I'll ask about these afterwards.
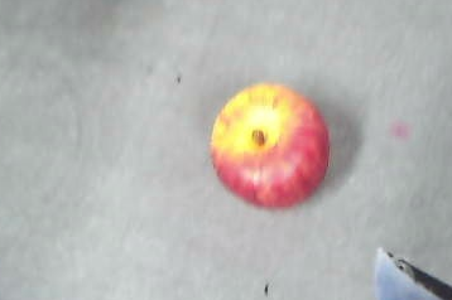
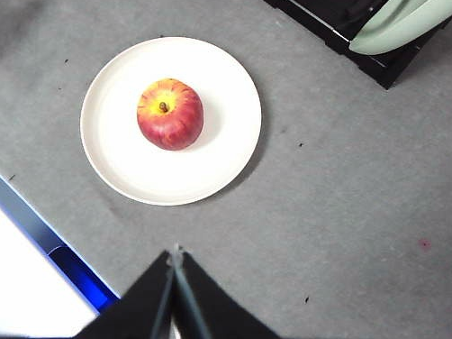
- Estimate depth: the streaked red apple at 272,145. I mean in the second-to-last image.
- Looks like 326 millimeters.
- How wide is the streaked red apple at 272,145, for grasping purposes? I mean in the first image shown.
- Approximately 72 millimeters.
